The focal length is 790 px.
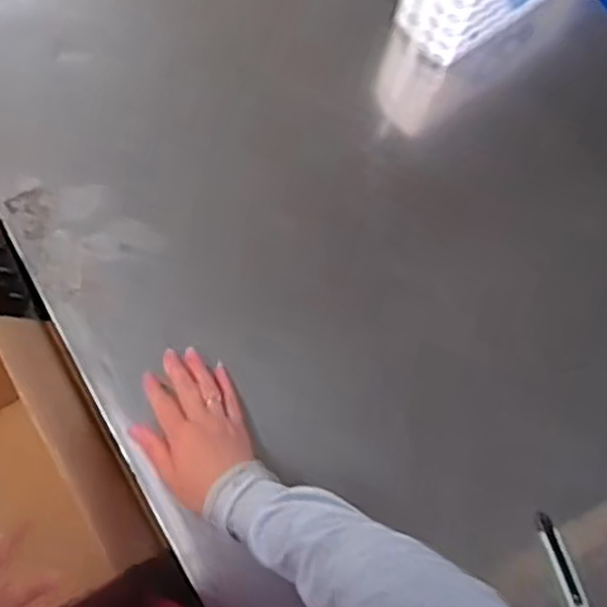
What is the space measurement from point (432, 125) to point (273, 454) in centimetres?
50.3

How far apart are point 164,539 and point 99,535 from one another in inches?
3.30

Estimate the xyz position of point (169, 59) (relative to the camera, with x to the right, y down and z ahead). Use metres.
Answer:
(-0.139, -0.253, 0.806)

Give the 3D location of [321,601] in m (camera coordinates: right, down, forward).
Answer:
(0.012, 0.215, 0.584)

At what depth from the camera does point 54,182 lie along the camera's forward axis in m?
0.823

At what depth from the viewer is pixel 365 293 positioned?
81.3 centimetres

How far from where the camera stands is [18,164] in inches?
32.66

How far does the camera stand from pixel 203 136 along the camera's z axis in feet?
2.705

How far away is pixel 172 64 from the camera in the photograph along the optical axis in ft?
2.647

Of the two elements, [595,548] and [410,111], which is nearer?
[595,548]

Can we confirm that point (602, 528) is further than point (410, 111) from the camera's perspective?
No

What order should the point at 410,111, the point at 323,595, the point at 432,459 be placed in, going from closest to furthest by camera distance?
the point at 323,595
the point at 432,459
the point at 410,111

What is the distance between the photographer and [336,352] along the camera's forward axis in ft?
2.695

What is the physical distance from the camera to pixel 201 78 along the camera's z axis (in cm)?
81.3

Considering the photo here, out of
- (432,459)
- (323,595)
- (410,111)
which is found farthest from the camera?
(410,111)

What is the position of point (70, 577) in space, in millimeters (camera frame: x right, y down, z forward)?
(-199, 234, 666)

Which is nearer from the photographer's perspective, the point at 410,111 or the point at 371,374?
the point at 371,374

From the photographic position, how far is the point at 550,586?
783mm

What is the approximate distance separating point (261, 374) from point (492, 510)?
263mm

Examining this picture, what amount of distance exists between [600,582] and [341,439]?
0.900ft

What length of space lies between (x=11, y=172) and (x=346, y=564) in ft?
1.770

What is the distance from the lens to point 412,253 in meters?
0.795

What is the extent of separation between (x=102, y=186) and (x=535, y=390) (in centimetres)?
48.6
